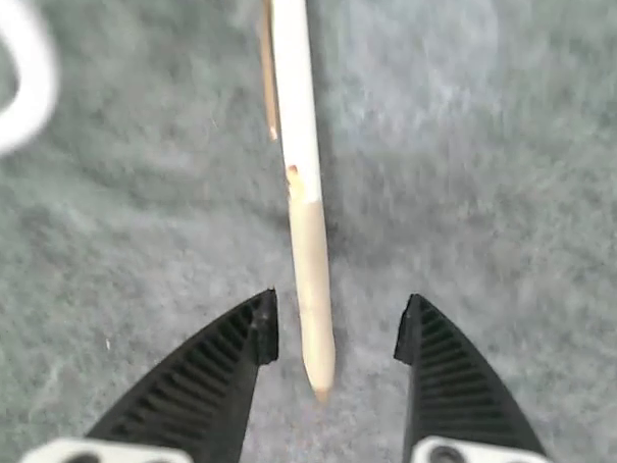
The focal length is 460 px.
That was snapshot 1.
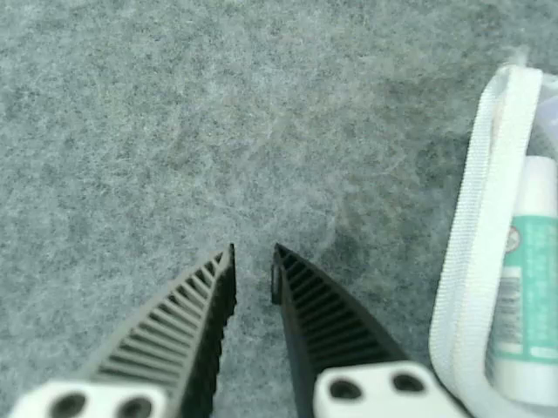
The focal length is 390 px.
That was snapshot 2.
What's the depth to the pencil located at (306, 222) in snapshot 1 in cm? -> 14.3 centimeters
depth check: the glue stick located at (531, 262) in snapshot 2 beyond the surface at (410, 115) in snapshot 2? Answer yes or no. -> no
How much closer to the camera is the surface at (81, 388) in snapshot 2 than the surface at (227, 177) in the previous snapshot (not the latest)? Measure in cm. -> 7.7 centimeters
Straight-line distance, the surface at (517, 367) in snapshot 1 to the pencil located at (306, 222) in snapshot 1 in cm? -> 8.8 centimeters
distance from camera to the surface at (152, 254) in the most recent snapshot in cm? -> 17.1 centimeters
